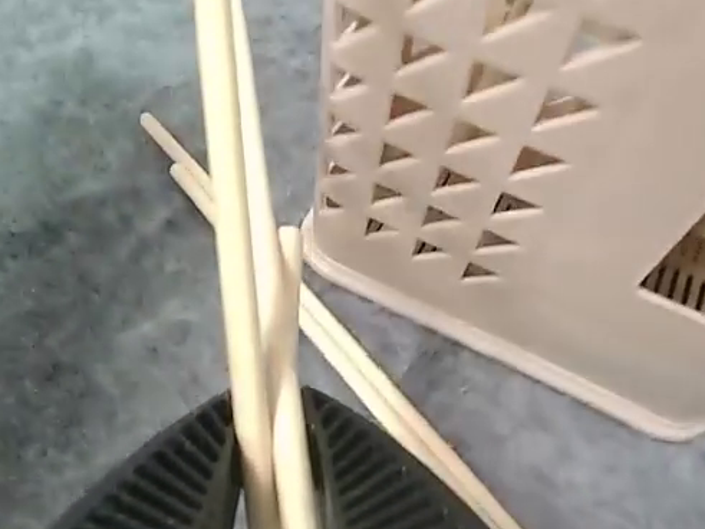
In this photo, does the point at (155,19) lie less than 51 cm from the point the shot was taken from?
Yep.

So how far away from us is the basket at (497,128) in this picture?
15.1 cm.

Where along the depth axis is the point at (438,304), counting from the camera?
21.3 cm.

